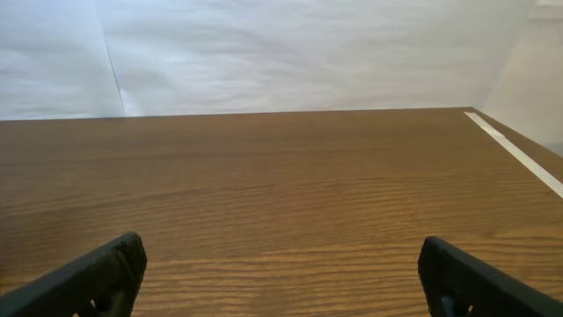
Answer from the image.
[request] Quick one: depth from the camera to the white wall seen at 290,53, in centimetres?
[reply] Roughly 58 cm.
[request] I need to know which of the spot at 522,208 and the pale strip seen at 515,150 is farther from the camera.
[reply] It would be the pale strip seen at 515,150.
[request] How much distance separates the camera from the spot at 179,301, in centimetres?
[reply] Maybe 27 cm.
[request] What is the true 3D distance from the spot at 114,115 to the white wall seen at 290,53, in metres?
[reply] About 0.39 m, straight-line.
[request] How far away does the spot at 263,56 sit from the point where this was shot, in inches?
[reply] About 23 in from the camera.
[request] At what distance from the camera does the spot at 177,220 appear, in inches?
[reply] 14 in.
